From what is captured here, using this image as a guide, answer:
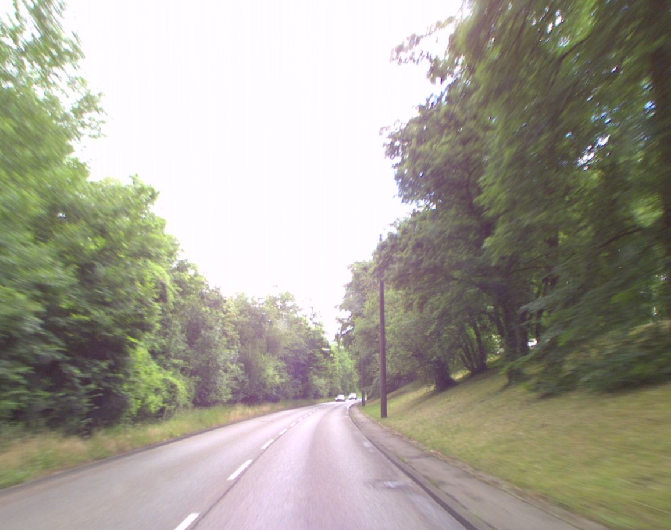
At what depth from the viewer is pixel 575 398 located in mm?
12571

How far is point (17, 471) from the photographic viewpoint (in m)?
8.86

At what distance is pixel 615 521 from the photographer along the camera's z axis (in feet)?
18.0

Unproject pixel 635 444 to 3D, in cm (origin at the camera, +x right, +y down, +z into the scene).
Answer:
(433, 258, 816)

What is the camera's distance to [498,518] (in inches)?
236

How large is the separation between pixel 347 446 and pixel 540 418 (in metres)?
5.75

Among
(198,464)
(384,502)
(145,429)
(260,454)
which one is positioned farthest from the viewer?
(145,429)

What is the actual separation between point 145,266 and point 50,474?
6459 mm

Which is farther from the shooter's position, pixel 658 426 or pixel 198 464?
pixel 198 464

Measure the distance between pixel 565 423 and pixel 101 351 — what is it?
12378mm

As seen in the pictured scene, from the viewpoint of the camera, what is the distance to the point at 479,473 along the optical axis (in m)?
9.47

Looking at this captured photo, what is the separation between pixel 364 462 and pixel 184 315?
69.8 ft

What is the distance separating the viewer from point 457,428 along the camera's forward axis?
15052mm

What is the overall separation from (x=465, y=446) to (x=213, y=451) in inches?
266

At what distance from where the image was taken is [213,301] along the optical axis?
105 ft

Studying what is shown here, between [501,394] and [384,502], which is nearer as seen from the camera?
[384,502]

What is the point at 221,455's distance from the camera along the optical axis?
44.8 feet

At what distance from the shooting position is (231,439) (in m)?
18.5

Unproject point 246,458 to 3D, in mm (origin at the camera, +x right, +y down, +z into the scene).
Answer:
(-2190, 4582, 12905)

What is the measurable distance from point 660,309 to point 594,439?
159 inches

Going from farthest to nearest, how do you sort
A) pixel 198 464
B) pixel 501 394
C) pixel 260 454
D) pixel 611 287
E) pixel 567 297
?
1. pixel 501 394
2. pixel 567 297
3. pixel 260 454
4. pixel 611 287
5. pixel 198 464

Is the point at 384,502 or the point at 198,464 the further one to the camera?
the point at 198,464

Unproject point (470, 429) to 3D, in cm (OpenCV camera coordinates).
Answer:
(334, 408, 1388)
